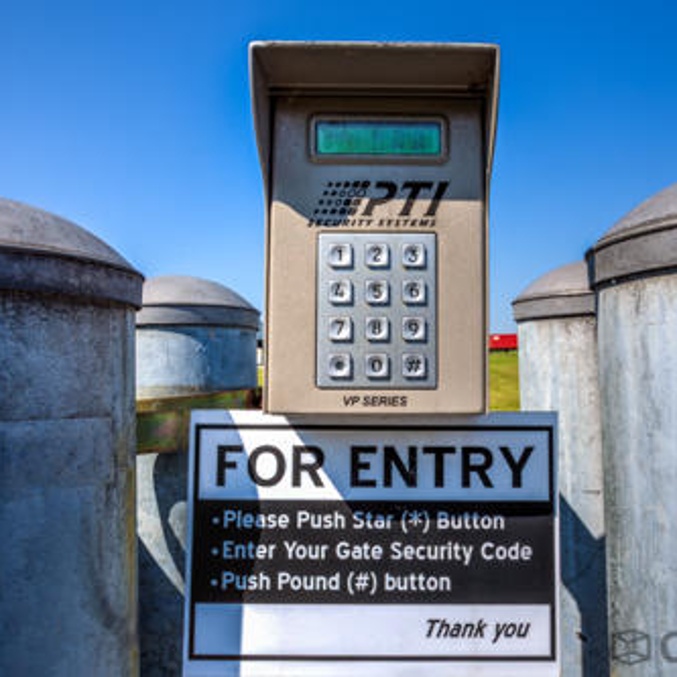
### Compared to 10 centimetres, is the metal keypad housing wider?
nope

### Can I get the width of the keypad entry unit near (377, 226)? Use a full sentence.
The keypad entry unit near (377, 226) has a width of 12.2 centimetres.

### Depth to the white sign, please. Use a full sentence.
The image puts the white sign at a depth of 43.0 centimetres.

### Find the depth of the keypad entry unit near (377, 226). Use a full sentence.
The keypad entry unit near (377, 226) is at a depth of 40.4 centimetres.

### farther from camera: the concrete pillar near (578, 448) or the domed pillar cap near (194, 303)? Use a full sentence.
From the camera's viewpoint, the farther of the concrete pillar near (578, 448) and the domed pillar cap near (194, 303) is the domed pillar cap.

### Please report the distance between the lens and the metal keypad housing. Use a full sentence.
Along the camera's viewing axis, the metal keypad housing is 39.9 centimetres out.

